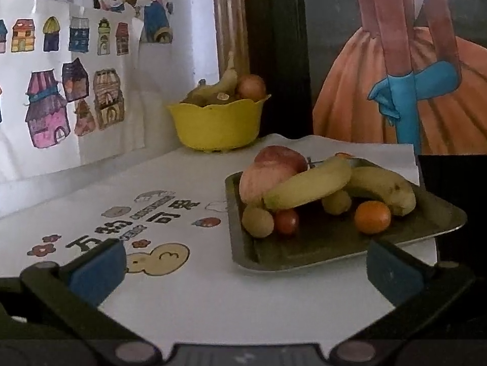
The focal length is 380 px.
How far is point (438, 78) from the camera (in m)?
0.899
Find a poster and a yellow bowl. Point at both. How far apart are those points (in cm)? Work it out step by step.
Poster: pixel (52, 100), depth ≈ 50.8 cm
Yellow bowl: pixel (218, 127), depth ≈ 71.5 cm
Offset across the image ≈ 24.0 cm
Depth offset = 71.5 − 50.8 = 20.7 cm
Straight-line distance = √(offset across the image² + depth offset²) = √(24.0² + 20.7²) = 31.7 cm
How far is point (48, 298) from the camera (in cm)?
6.9
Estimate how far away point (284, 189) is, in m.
0.347
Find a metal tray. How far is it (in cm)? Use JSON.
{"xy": [325, 238], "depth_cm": 33.4}
